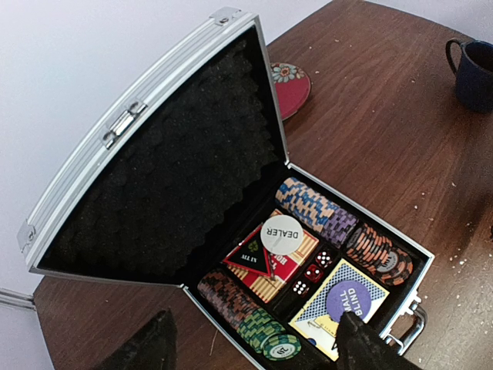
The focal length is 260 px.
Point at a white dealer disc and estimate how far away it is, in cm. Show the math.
Location: (281, 234)
Endpoints: (260, 235), (303, 235)
Apparent size = 303 − 260 = 43 px
Actual size ≈ 4.7 cm
Distance = focal length × actual size ÷ apparent size = 260 × 4.7 ÷ 43 = 28.4 cm
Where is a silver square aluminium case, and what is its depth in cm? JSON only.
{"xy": [155, 86], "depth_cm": 12.5}
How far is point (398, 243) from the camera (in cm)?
24.4
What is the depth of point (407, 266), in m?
0.22
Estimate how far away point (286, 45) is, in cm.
49.1
